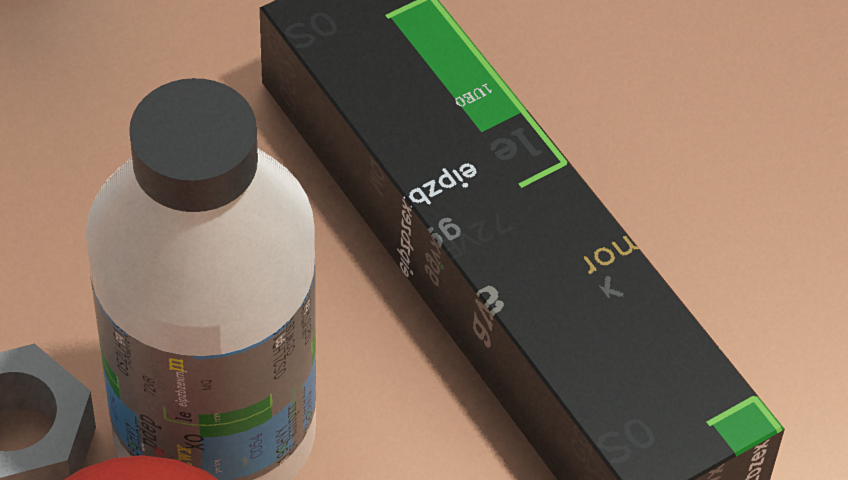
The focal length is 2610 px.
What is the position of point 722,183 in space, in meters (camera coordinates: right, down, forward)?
(0.089, -0.017, 0.783)

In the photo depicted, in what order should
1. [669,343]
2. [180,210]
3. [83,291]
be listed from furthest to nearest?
[83,291] → [669,343] → [180,210]

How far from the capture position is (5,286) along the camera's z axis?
0.755m

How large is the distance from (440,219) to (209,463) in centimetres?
9.6

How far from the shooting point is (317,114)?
76.5cm

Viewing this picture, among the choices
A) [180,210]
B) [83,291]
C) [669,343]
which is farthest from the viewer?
[83,291]

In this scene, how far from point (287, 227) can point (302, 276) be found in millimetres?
14

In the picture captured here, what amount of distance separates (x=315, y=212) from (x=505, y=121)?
6.7 cm

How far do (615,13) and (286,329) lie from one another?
21.0cm

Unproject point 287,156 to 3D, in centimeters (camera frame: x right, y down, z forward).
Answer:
(-4.1, -2.5, 78.4)

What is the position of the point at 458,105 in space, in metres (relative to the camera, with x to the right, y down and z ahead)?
(0.010, -0.039, 0.749)

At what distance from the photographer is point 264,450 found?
0.695 meters

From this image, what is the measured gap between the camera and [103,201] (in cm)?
64.5

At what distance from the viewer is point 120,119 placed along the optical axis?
790mm

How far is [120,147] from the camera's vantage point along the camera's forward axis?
0.784m

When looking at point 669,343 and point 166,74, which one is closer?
point 669,343

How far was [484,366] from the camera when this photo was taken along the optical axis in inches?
28.92

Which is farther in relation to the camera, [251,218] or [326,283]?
[326,283]

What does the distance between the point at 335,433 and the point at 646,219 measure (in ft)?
0.385

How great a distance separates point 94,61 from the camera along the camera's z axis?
802 mm

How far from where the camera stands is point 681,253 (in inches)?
30.25

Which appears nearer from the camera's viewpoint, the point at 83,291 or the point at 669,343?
the point at 669,343

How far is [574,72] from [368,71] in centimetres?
8.0
